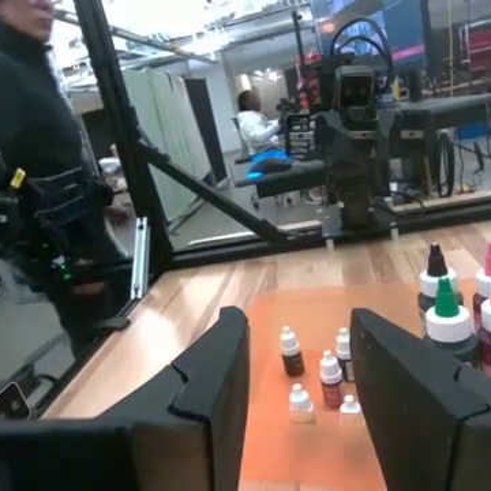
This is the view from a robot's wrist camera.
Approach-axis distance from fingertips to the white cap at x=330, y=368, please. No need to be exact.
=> 21 cm
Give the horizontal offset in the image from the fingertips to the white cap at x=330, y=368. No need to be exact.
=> right by 5 cm
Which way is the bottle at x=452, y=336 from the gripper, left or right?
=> right
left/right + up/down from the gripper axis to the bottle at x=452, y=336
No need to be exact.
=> right by 11 cm; down by 10 cm
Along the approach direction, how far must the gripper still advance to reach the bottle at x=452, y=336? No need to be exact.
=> 15 cm
